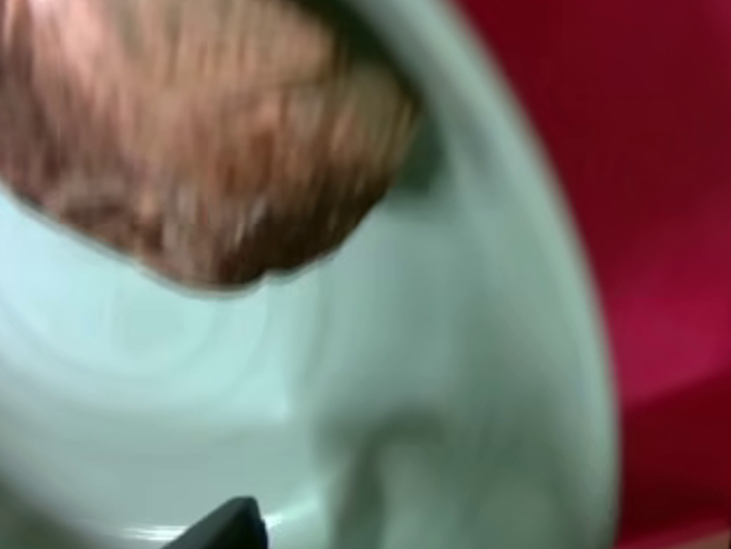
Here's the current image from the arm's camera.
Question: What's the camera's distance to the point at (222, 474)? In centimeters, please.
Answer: Roughly 11.4 cm.

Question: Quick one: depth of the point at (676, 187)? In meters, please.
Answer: Roughly 0.091 m.

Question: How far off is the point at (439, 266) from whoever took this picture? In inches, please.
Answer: Roughly 3.7 in.

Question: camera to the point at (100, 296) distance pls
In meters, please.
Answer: Roughly 0.105 m.

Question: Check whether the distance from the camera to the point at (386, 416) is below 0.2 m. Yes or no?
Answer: Yes.

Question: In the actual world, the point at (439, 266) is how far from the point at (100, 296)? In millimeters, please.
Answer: Roughly 45 mm.

